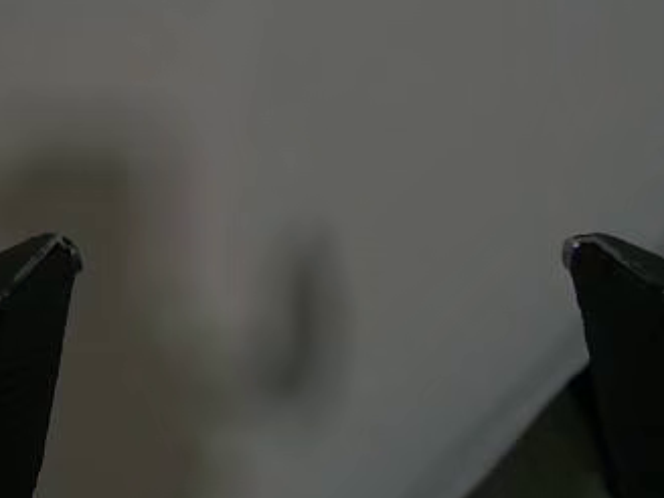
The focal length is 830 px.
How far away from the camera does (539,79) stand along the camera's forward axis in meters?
0.276

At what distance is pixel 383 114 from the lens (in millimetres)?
269

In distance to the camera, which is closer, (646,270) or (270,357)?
(646,270)

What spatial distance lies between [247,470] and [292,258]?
6.6cm

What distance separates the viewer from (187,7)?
0.874 ft

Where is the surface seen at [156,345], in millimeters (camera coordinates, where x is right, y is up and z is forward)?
(-54, -29, 254)

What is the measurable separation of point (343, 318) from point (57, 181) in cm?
10.0

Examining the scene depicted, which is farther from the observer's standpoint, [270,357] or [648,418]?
[270,357]

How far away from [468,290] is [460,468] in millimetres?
55

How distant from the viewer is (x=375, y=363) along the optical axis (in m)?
0.262

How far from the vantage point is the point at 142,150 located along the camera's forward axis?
0.849 feet

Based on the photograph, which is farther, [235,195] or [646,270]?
[235,195]

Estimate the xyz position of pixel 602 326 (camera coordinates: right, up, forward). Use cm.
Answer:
(3.3, -0.9, 10.7)

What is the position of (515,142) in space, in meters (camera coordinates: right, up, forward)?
(0.059, 0.035, 0.273)

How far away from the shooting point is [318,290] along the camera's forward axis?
261mm

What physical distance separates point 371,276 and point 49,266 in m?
0.170

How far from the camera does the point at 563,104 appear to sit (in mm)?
276

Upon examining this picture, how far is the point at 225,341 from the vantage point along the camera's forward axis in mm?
256

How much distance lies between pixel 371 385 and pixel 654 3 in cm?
16.1

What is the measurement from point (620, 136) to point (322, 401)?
130 mm

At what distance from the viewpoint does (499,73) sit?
0.274 metres
